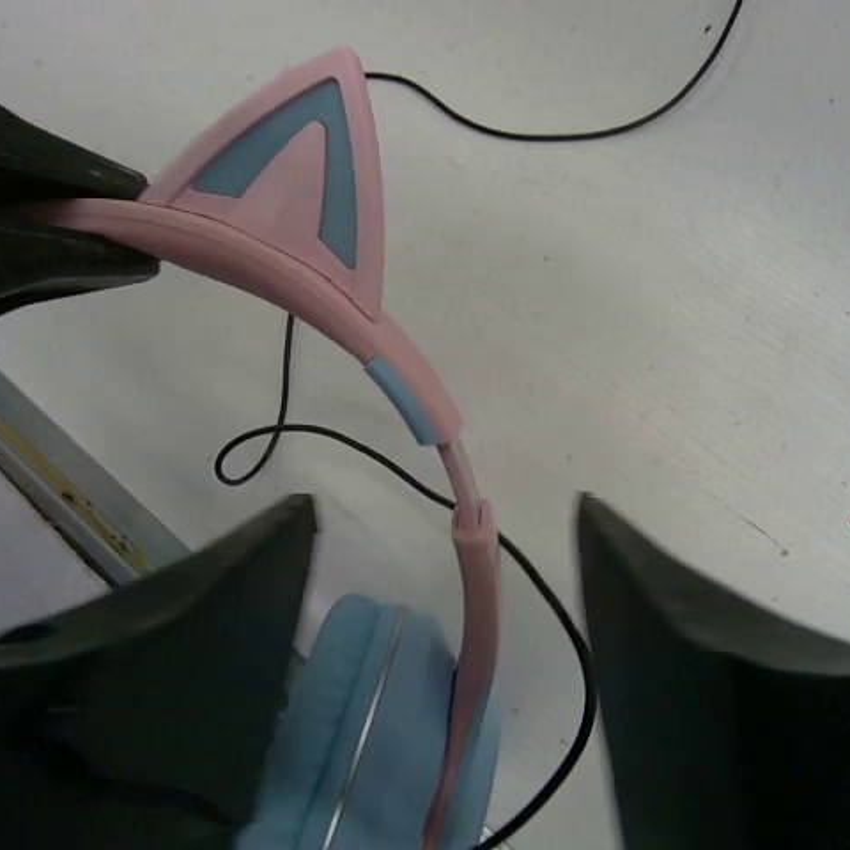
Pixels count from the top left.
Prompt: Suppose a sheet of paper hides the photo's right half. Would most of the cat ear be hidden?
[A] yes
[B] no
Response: [B]

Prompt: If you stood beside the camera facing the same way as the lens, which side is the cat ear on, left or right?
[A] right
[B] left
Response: [B]

